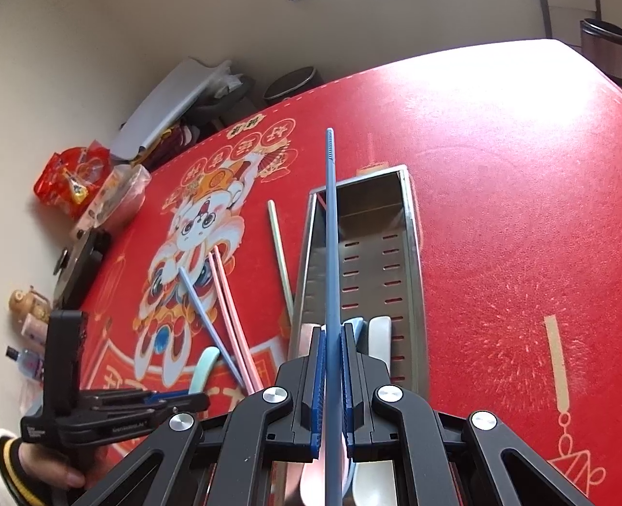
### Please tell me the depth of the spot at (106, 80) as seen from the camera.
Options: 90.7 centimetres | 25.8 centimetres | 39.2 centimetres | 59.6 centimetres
90.7 centimetres

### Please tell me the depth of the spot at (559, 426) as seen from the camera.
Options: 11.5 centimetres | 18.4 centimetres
11.5 centimetres

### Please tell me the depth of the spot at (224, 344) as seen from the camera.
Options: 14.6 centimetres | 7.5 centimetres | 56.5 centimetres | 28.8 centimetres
28.8 centimetres

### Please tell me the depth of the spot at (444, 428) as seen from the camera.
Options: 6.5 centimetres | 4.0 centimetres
6.5 centimetres

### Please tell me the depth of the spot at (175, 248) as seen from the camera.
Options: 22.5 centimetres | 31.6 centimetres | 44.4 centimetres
44.4 centimetres

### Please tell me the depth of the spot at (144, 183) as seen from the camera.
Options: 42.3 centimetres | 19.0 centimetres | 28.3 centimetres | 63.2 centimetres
63.2 centimetres

